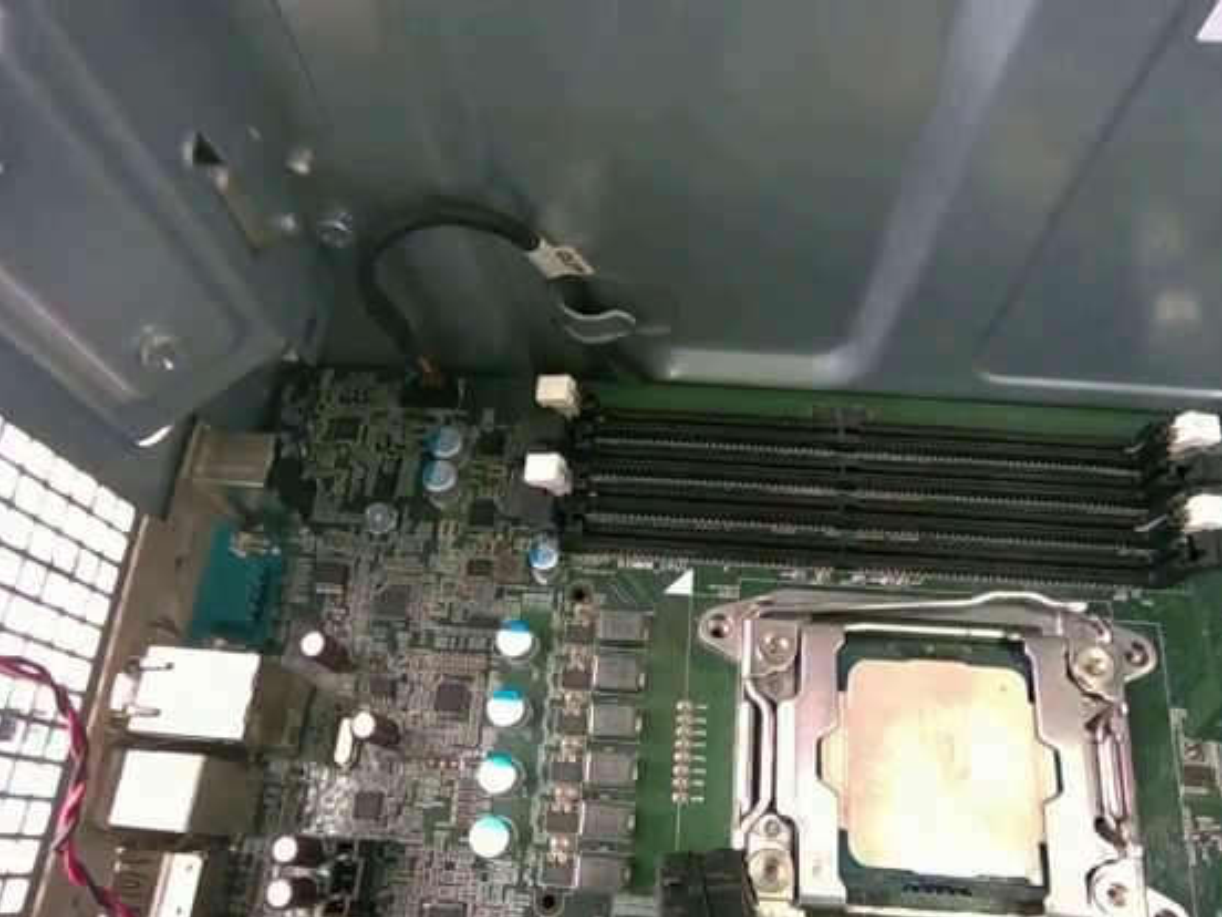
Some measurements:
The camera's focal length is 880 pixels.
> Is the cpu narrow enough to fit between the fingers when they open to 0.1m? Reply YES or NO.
YES
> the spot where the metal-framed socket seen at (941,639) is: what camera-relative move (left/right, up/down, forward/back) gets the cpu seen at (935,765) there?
right: 0.006m, up: 0.025m and forward: 0.013m
